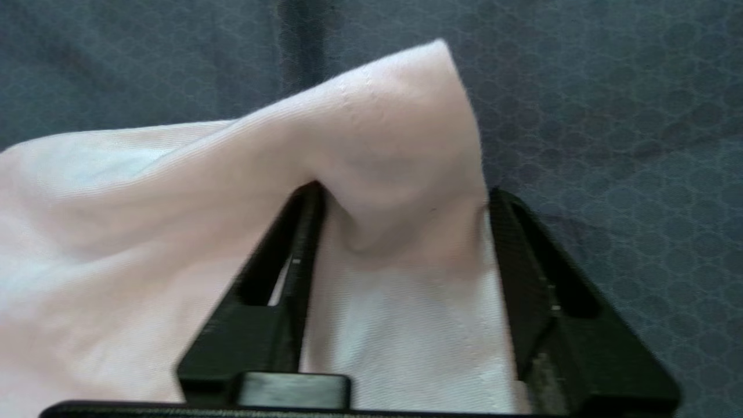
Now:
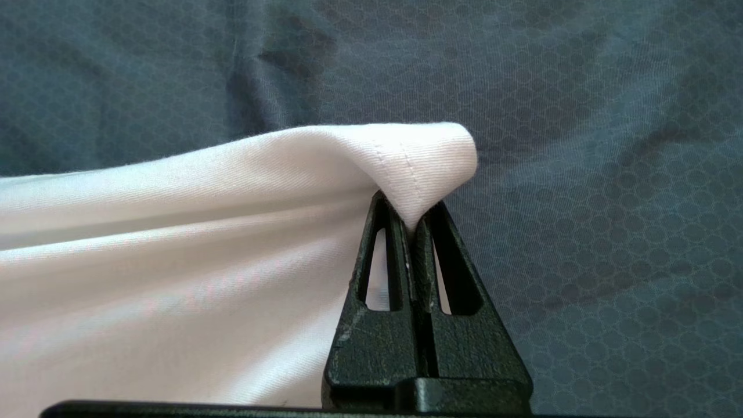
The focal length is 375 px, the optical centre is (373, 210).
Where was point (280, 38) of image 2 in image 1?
out of view
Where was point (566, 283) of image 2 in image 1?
[674, 122]
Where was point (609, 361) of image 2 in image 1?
[727, 226]
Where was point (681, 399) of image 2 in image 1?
out of view
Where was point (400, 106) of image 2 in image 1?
out of view
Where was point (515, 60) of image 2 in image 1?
out of view
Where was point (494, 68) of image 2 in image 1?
out of view
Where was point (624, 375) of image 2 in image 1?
out of view
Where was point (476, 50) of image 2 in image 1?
out of view
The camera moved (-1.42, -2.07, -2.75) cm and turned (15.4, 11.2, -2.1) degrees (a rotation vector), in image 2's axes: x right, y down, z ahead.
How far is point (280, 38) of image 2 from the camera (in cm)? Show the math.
In image 1: out of view, so can't triangulate
Depth by eye ≈ 17.7 cm
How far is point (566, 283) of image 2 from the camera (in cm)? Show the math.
In image 1: (674, 122)
Lens distortion: small
Without the rotation = (674, 122) rotated by (-15.4, -11.2, 2.1) degrees = (565, 237)
Shift in y = 237 − 283 = -46 px
Pixels from centre = 237 − 210 = 27 px
Depth = (focal length × move down − pixels from centre × move ahead) / shift = (375 × (-2.07) − 27 × (-2.75)) / (-46) = (-776.25 − (-74.25)) / (-46) = -702 / (-46) = 15.3 cm
